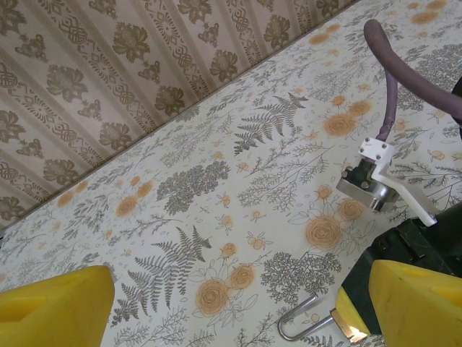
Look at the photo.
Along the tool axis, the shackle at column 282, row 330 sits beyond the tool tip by 110 millimeters.
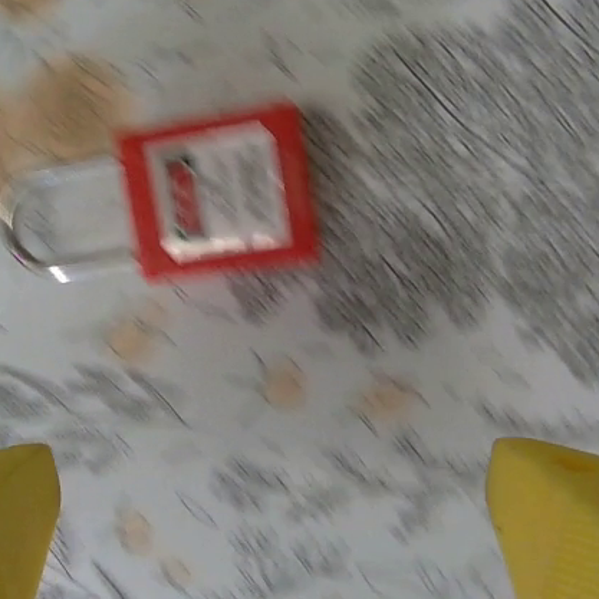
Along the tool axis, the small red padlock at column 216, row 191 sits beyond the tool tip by 60 millimeters.
